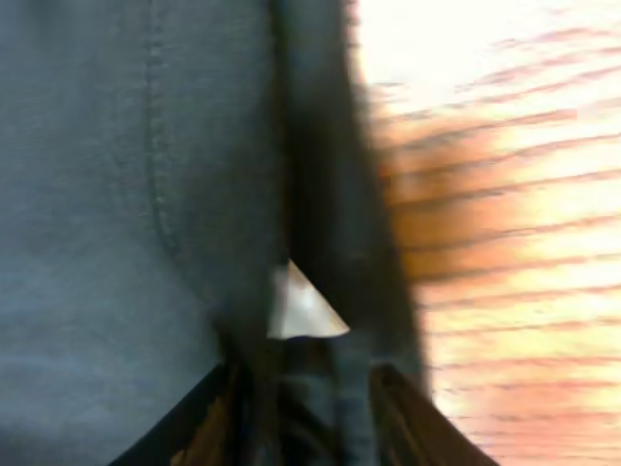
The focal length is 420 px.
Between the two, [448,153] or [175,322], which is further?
[175,322]

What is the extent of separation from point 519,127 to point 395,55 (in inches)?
1.44

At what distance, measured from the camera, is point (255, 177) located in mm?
118

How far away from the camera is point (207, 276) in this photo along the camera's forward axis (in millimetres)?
127

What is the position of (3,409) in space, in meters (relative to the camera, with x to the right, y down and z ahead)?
(-0.112, 0.064, 0.150)

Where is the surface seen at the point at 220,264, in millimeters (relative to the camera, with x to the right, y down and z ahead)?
(-27, 9, 125)

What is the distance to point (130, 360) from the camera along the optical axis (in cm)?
13.7

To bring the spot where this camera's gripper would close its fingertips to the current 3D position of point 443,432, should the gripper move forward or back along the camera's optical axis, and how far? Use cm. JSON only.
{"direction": "back", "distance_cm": 3.3}

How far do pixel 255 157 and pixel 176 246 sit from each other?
0.037m

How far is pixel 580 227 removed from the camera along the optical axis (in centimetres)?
10.9

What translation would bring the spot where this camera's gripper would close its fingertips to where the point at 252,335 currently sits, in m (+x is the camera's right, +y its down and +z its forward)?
(-0.016, -0.003, 0.033)

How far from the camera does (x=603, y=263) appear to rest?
110 millimetres

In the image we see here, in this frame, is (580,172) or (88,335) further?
(88,335)

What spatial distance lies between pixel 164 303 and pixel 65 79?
0.073 metres

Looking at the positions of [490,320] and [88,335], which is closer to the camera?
[490,320]

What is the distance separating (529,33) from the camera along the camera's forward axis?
102mm

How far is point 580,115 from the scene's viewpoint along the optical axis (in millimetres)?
104

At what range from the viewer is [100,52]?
0.119 meters

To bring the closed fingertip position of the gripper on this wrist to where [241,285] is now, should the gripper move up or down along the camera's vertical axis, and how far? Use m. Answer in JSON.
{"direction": "up", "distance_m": 0.019}

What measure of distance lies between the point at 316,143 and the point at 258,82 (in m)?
0.023

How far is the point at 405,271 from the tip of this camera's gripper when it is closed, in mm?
43

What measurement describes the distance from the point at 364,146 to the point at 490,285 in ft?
0.169

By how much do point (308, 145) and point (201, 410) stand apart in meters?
0.072

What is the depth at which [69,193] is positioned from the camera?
0.427 feet

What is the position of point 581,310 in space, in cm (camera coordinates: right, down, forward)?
(7.3, 2.1, 11.3)
